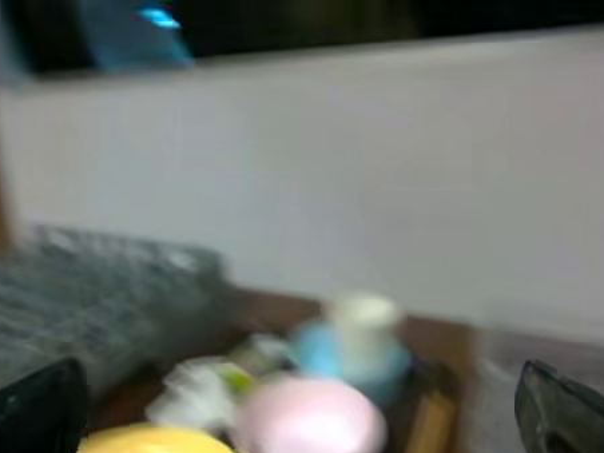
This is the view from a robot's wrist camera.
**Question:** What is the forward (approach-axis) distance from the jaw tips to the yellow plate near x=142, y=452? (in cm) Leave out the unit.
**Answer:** 19.3

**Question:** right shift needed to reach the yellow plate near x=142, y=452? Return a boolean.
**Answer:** False

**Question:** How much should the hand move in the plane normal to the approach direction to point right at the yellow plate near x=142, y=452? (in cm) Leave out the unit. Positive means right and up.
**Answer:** -13.6, -25.6

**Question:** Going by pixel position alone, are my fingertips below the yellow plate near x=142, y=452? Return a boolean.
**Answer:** False

